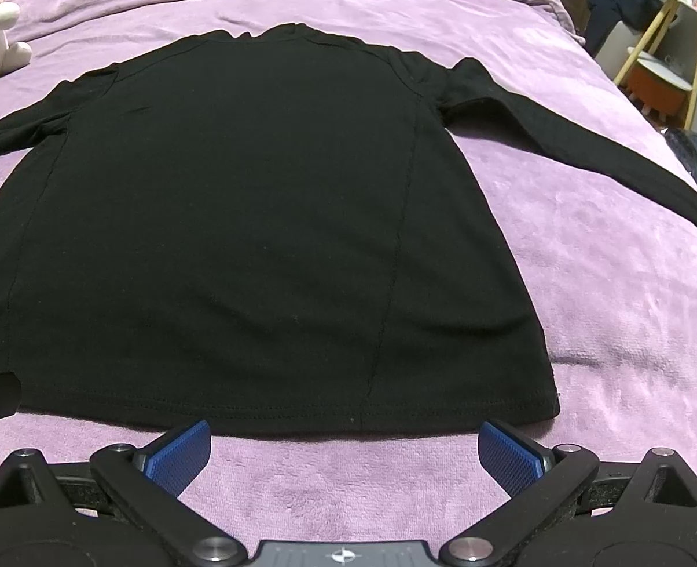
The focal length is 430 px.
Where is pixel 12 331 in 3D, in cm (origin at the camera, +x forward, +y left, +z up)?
(23.3, 23.5, -2.8)

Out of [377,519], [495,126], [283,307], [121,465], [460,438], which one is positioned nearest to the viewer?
[121,465]

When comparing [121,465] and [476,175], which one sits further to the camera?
[476,175]

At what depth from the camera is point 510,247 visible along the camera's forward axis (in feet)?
0.969

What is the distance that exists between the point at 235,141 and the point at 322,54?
0.726ft

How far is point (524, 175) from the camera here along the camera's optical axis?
36.2cm

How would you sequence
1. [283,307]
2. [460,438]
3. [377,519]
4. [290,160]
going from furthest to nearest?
[290,160], [283,307], [460,438], [377,519]

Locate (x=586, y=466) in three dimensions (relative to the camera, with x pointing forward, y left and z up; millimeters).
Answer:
(75, -51, -38)

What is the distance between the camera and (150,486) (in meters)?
0.069

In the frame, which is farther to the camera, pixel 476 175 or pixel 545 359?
pixel 476 175

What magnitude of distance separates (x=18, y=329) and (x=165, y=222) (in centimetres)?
13.4

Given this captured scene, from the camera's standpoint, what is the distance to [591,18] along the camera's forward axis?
183.6 centimetres

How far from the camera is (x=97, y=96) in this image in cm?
43.3

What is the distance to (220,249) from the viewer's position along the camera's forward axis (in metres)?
0.281

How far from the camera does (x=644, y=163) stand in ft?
1.349

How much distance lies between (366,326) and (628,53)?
2.301 m

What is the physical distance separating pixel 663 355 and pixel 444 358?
0.176 meters

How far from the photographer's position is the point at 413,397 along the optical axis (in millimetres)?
233

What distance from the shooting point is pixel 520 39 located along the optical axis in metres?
0.636

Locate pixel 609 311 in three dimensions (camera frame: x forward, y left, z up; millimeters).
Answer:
(265, -184, -16)

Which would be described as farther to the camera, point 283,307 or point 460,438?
point 283,307

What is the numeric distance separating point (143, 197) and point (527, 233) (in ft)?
0.978

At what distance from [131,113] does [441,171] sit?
0.328 meters
